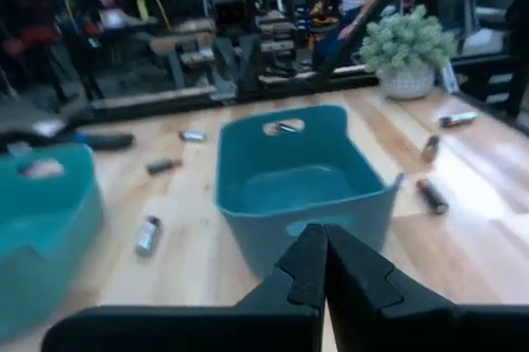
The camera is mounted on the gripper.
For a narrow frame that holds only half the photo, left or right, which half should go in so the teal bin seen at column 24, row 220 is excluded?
right
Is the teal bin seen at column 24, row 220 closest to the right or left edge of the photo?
left
